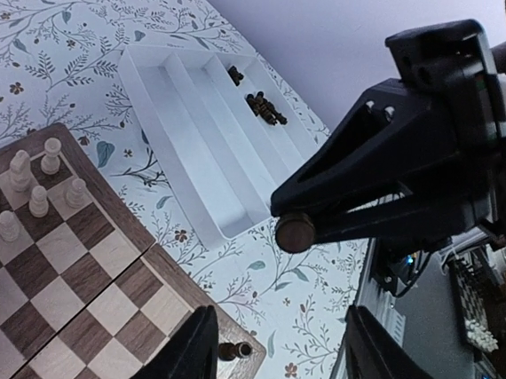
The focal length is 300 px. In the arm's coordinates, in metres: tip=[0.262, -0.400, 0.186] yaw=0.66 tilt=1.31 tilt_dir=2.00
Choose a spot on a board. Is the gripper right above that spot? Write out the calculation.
Board: at (94, 296)
Where the gripper would land: (144, 350)
Gap right in the picture ~ -0.046 m
Gap up in the picture ~ 0.028 m
Picture right, in the arm's axes = (cos(yaw), sin(yaw)) = (cos(0.66), sin(0.66)) = (0.790, 0.613)
Picture up, in the arm's axes = (-sin(yaw), cos(yaw)) = (-0.613, 0.790)
Move = gap right * picture right + gap up * picture up = -0.046 * (0.790, 0.613) + 0.028 * (-0.613, 0.790) = (-0.054, -0.006) m
Goal = tip + move = (0.262, -0.400) + (-0.054, -0.006) = (0.208, -0.406) m
Length of the move = sqrt((-0.054)**2 + (-0.006)**2) = 0.054 m
Lined up (within 0.02 m)? 0.054 >= 0.02, so no
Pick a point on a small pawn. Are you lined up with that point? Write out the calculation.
Small pawn: at (51, 161)
Where the gripper would land: (144, 350)
Gap right in the picture ~ -0.118 m
Gap up in the picture ~ 0.107 m
Picture right, in the arm's axes = (cos(yaw), sin(yaw)) = (cos(0.66), sin(0.66)) = (0.790, 0.613)
Picture up, in the arm's axes = (-sin(yaw), cos(yaw)) = (-0.613, 0.790)
Move = gap right * picture right + gap up * picture up = -0.118 * (0.790, 0.613) + 0.107 * (-0.613, 0.790) = (-0.159, 0.012) m
Goal = tip + move = (0.262, -0.400) + (-0.159, 0.012) = (0.103, -0.388) m
Length of the move = sqrt((-0.159)**2 + 0.012**2) = 0.159 m
Lined up (within 0.02 m)? 0.159 >= 0.02, so no
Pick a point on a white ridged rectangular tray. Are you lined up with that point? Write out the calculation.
White ridged rectangular tray: at (225, 161)
Where the gripper would land: (144, 350)
Gap right in the picture ~ 0.044 m
Gap up in the picture ~ 0.229 m
Picture right, in the arm's axes = (cos(yaw), sin(yaw)) = (cos(0.66), sin(0.66)) = (0.790, 0.613)
Picture up, in the arm's axes = (-sin(yaw), cos(yaw)) = (-0.613, 0.790)
Move = gap right * picture right + gap up * picture up = 0.044 * (0.790, 0.613) + 0.229 * (-0.613, 0.790) = (-0.106, 0.208) m
Goal = tip + move = (0.262, -0.400) + (-0.106, 0.208) = (0.156, -0.192) m
Length of the move = sqrt((-0.106)**2 + 0.208**2) = 0.233 m
Lined up (within 0.02 m)? 0.233 >= 0.02, so no
